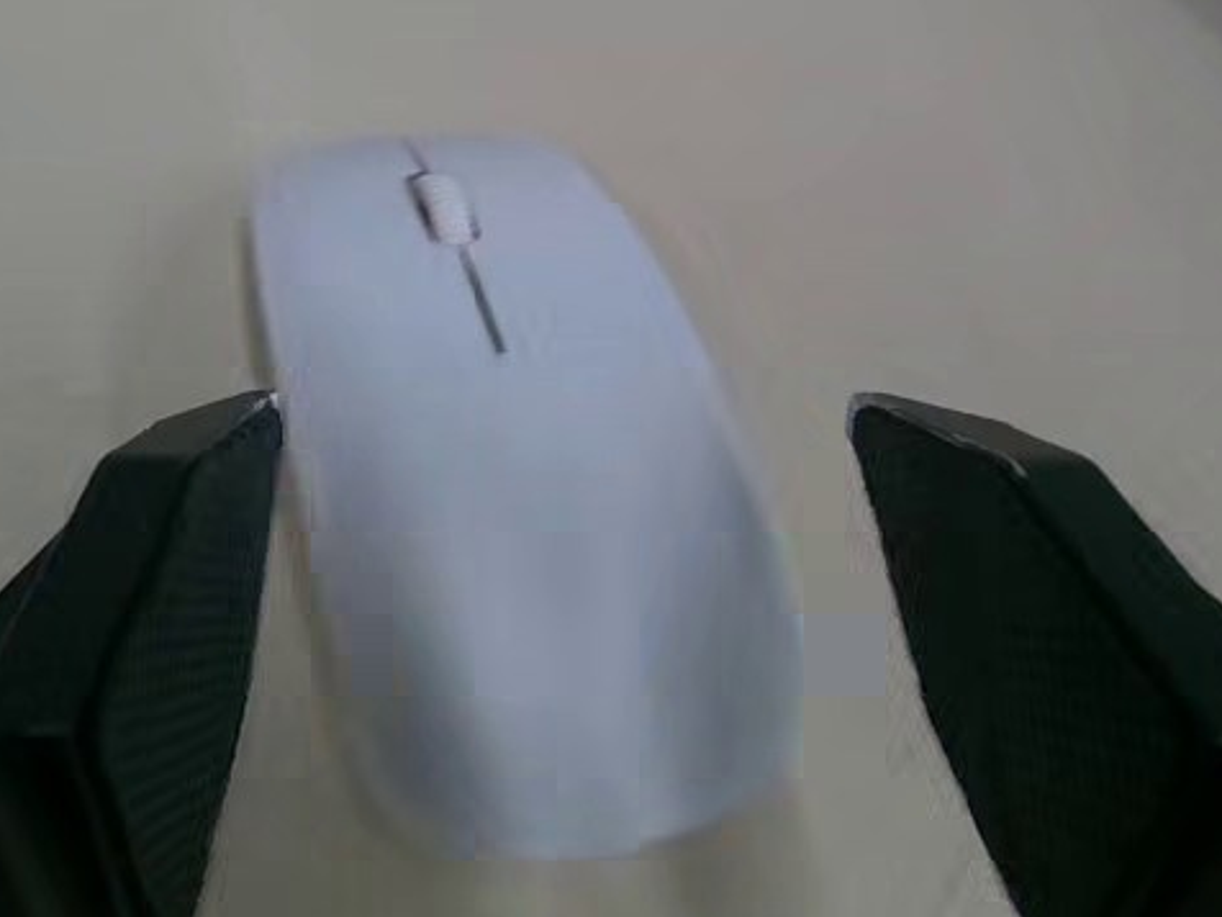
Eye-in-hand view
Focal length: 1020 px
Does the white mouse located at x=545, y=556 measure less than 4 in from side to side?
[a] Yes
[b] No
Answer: a
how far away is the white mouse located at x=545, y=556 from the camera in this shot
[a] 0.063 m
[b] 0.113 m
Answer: b
